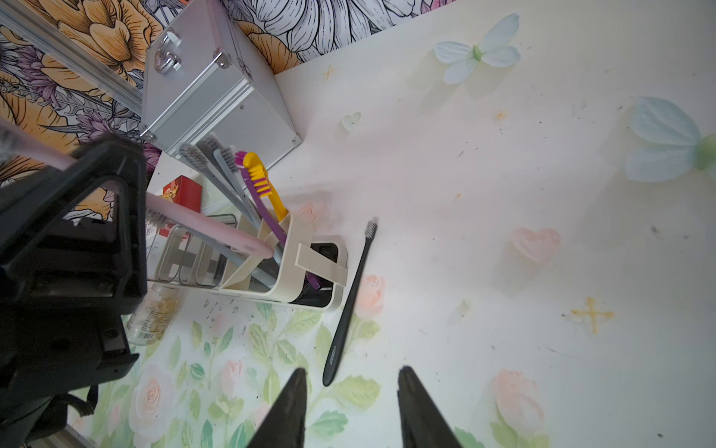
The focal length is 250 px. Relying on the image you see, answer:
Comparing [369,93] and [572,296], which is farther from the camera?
[369,93]

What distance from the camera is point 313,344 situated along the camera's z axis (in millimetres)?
308

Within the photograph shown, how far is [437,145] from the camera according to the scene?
0.322 meters

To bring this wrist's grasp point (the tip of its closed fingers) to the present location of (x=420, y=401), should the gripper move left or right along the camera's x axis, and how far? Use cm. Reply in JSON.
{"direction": "right", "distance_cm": 2.0}

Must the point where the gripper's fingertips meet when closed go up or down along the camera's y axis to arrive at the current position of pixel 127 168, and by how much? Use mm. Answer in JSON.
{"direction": "up", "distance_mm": 79}

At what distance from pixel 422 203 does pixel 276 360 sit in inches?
10.32

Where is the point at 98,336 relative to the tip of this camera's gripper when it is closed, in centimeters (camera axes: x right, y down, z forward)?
(-13.8, 0.1, 4.0)

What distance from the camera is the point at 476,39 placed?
350 millimetres

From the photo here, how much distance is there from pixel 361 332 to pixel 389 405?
7.0cm

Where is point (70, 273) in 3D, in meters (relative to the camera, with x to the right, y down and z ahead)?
(-0.138, 0.018, 0.123)

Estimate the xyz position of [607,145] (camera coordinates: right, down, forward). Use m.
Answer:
(0.248, -0.080, 0.243)

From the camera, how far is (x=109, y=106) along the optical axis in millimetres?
642

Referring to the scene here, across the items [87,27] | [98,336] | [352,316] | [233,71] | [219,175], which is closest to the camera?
[98,336]

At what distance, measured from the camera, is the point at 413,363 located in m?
0.253

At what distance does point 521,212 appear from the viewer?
256 mm

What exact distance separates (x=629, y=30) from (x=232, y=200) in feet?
1.458

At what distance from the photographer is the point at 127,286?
14.1cm

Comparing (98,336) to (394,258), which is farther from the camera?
(394,258)

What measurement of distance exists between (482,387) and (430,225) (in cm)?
15.5

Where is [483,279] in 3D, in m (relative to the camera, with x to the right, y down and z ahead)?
(0.132, 0.042, 0.251)

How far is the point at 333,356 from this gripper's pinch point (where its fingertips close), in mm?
206

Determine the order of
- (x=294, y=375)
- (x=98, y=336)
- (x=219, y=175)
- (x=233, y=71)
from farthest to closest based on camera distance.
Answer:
(x=233, y=71)
(x=219, y=175)
(x=98, y=336)
(x=294, y=375)

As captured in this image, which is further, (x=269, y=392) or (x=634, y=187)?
(x=269, y=392)

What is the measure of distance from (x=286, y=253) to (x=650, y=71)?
0.391 m

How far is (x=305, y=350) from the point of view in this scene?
0.310 m

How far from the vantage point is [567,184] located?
0.247m

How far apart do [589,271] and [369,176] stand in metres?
0.250
